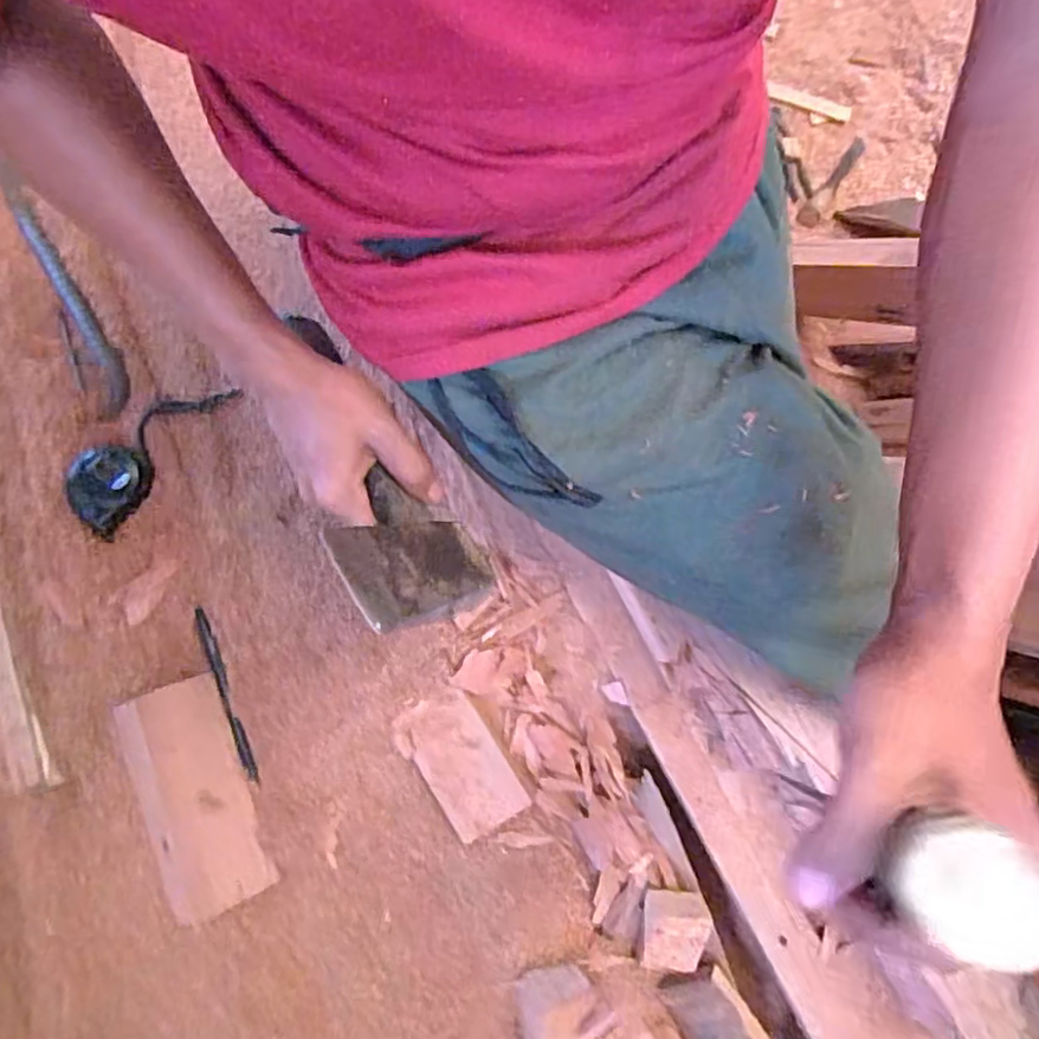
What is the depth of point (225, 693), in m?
0.564
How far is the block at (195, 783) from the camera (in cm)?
53.3
